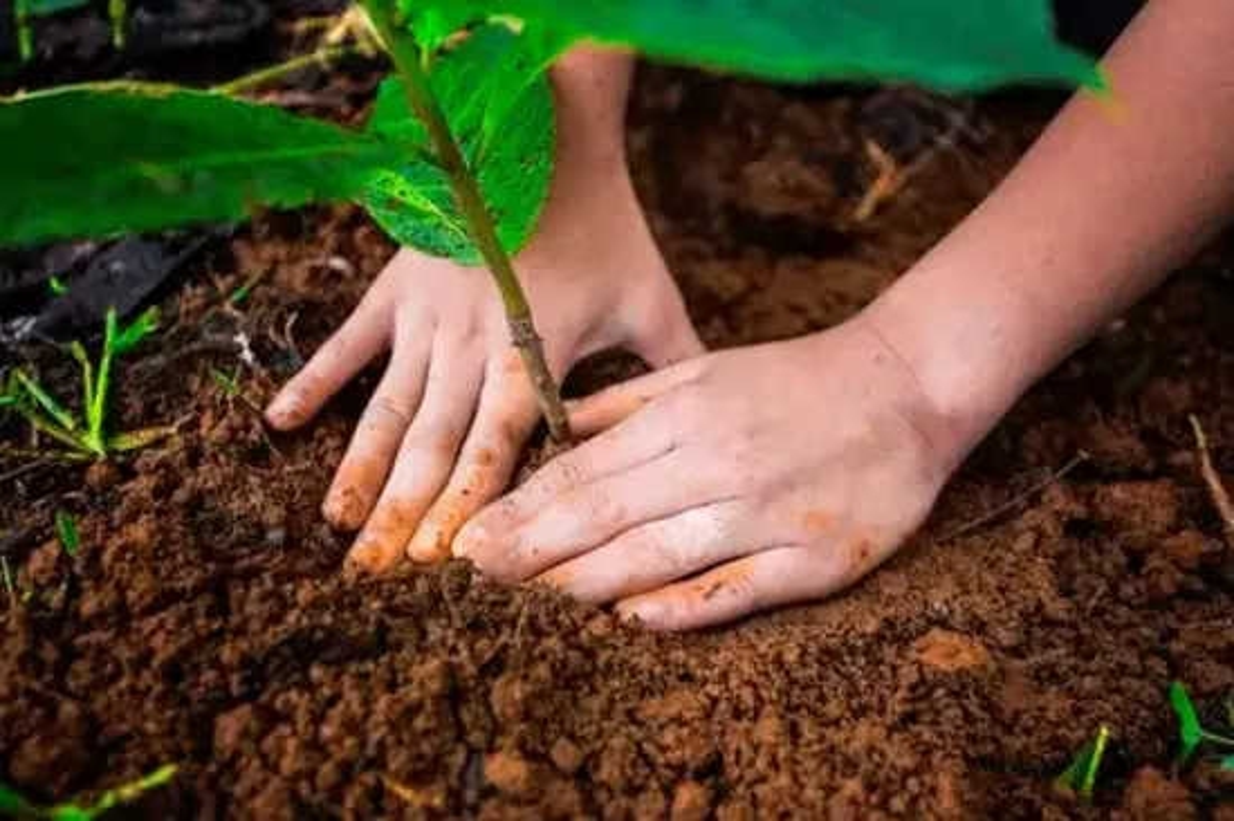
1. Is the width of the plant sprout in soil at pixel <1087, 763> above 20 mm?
No
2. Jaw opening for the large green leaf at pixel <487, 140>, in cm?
5.9 cm
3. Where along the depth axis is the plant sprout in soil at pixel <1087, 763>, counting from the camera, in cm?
66.4 cm
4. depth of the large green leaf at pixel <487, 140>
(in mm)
662 mm
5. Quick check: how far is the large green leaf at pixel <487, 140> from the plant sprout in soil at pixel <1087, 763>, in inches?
10.4 in
